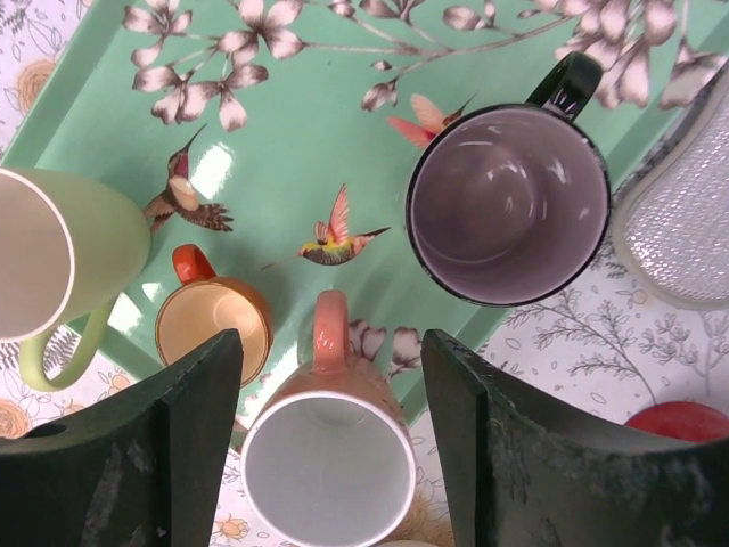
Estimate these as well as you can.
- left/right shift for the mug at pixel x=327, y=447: left by 0.3 centimeters
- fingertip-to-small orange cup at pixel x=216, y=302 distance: 13.6 centimeters
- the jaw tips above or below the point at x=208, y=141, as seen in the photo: below
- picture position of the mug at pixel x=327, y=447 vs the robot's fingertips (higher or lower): lower
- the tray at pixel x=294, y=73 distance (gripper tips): 20.7 centimeters
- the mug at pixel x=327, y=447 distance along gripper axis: 3.2 centimeters
